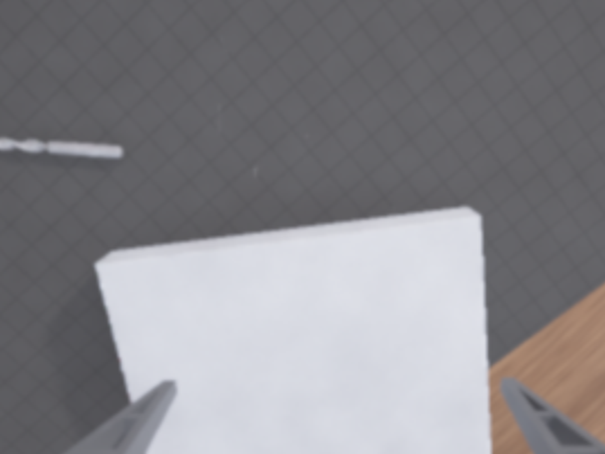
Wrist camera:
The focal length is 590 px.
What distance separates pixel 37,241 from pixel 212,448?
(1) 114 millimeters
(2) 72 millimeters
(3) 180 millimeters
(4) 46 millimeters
(1)
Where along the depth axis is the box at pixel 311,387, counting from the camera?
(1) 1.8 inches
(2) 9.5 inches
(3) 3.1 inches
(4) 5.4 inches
(2)
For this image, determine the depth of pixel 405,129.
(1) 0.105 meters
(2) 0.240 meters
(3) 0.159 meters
(2)
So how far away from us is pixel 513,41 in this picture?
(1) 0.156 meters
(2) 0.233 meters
(2)
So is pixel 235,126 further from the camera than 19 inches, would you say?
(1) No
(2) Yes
(1)
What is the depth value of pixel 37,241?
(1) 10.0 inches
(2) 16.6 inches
(1)
